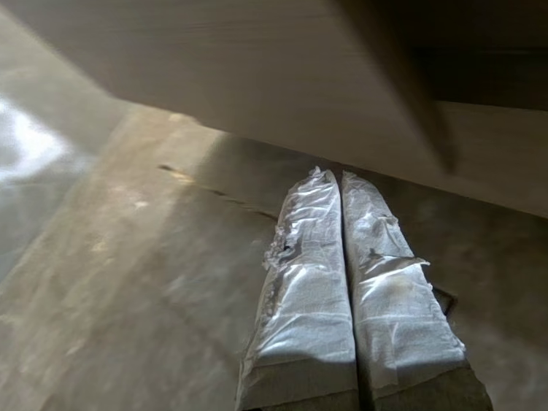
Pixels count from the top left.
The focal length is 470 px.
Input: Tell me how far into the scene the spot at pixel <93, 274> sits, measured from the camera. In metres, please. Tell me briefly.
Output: Somewhere near 0.402 m.
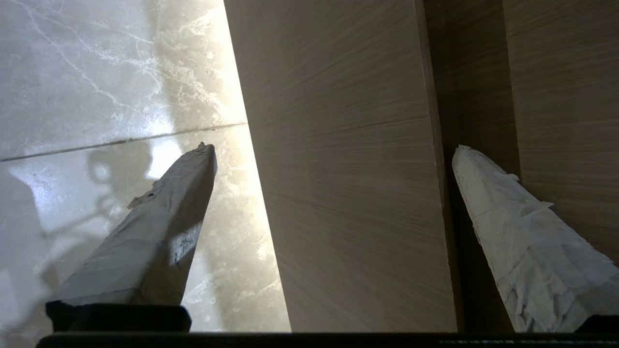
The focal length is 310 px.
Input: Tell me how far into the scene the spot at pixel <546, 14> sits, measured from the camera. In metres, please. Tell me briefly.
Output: Somewhere near 0.085 m.
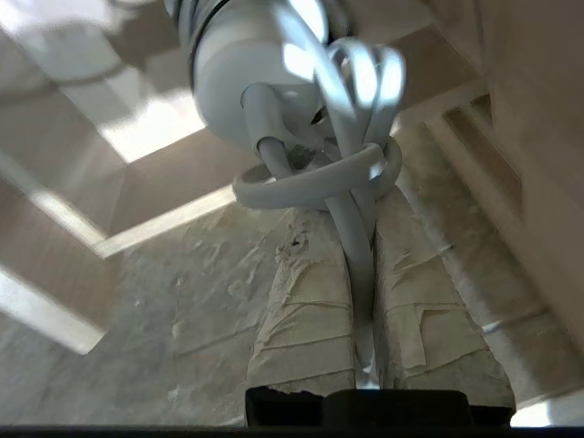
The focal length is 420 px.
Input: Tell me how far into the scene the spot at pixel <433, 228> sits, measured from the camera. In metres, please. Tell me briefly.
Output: Somewhere near 0.418 m.
